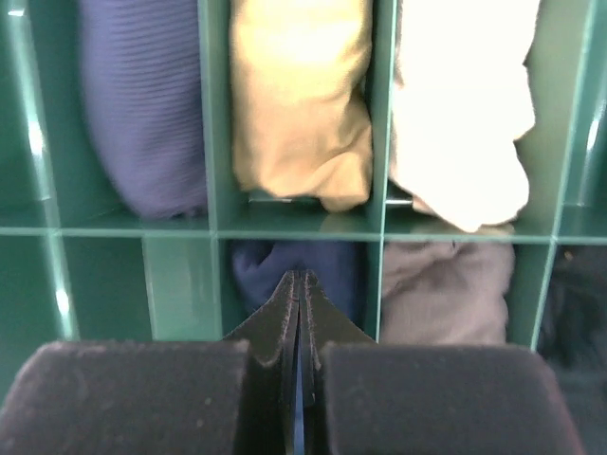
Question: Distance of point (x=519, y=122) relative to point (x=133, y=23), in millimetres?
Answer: It comes to 137 millimeters.

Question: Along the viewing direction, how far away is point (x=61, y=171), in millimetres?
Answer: I'd say 136 millimeters.

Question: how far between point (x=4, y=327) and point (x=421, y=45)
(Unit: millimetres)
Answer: Roughly 213 millimeters in a straight line.

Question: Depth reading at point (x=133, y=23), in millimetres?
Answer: Somewhere near 117 millimeters.

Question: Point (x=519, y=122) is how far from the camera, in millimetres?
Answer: Approximately 135 millimeters.

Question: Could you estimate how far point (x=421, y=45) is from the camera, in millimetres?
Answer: Point (x=421, y=45) sits about 116 millimeters away.

